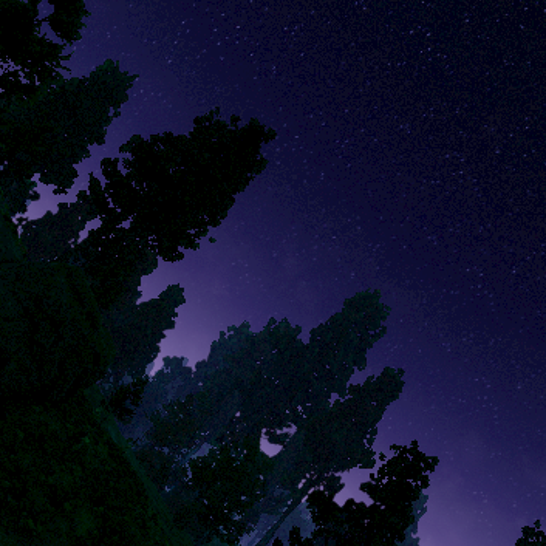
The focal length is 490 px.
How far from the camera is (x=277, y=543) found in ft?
128

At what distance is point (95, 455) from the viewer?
1547cm

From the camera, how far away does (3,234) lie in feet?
60.5

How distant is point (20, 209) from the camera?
77209 mm

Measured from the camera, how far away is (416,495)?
4135 cm

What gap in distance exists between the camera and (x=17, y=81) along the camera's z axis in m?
27.9

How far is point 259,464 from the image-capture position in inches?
2942
